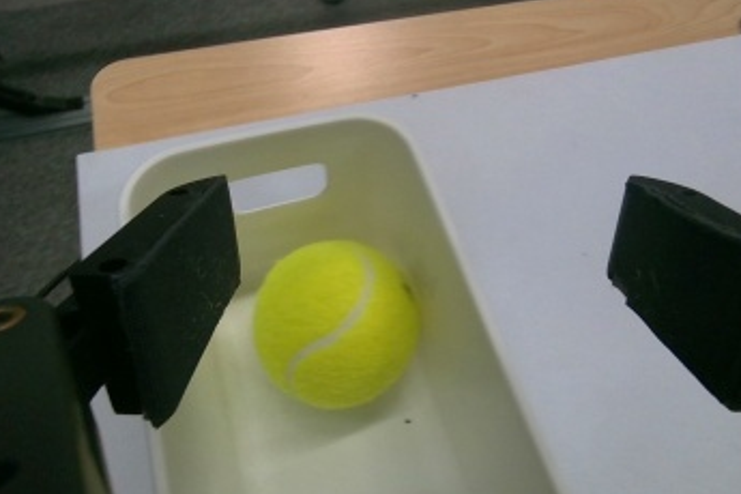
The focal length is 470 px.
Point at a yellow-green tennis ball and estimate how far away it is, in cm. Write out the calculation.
Position in the image: (336, 323)
Endpoints: (336, 241), (336, 407)
Span in pixels = 407 - 241 = 166 px
Physical span: about 6.3 cm
Depth = focal length * physical span / span in pixels = 470 * 6.3 / 166 = 17.8 cm
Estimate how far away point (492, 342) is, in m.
0.14
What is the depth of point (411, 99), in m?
0.31
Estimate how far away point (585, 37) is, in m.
0.39
